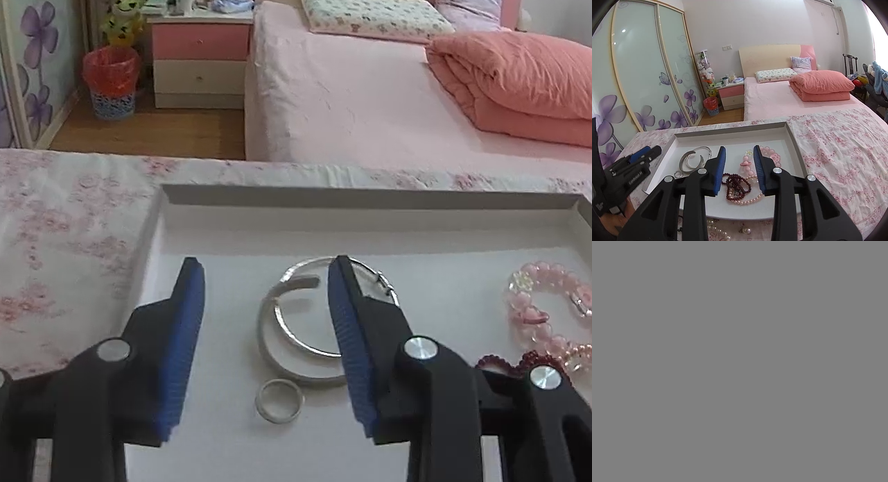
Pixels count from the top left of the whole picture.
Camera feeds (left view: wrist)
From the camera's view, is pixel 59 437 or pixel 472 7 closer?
pixel 59 437

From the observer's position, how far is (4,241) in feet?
0.778

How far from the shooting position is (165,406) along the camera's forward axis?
0.074 m

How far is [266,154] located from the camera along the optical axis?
3.434 feet

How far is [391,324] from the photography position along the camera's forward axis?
0.093 meters

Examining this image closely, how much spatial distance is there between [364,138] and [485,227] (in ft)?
2.510

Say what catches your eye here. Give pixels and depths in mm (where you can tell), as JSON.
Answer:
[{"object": "wide silver open cuff bangle", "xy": [293, 338]}, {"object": "small plain silver ring", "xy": [279, 401]}, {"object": "shallow white rectangular tray", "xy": [476, 245], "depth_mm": 285}]

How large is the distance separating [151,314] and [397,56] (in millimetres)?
1612

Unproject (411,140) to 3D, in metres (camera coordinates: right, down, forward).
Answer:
(0.296, -0.247, 1.035)

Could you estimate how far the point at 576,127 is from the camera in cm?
107.7

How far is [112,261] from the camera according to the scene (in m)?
0.243

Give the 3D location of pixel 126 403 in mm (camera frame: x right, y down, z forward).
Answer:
(-30, 31, 70)

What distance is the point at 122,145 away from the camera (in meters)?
1.645

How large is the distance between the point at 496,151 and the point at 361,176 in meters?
0.885

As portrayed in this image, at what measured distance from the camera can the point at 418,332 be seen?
0.230m

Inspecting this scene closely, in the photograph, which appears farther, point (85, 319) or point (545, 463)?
point (85, 319)

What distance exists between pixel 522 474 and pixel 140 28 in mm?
2064

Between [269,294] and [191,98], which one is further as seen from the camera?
[191,98]
